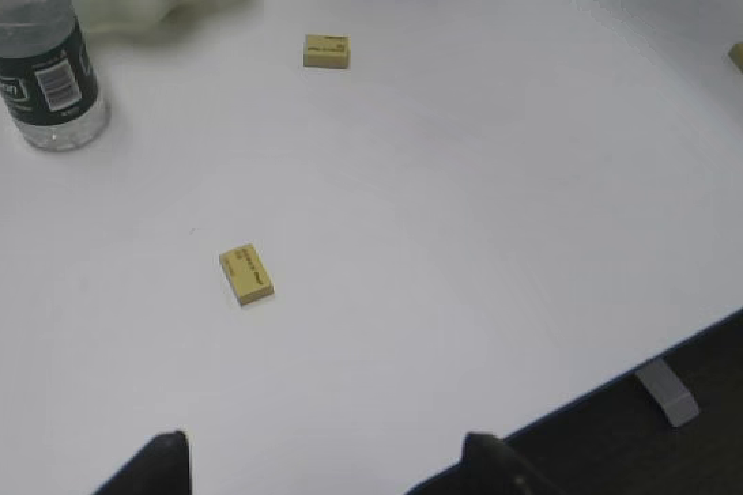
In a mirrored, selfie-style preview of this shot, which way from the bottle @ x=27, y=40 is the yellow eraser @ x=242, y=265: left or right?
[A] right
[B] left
B
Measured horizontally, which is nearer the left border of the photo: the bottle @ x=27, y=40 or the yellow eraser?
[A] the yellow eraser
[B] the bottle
B
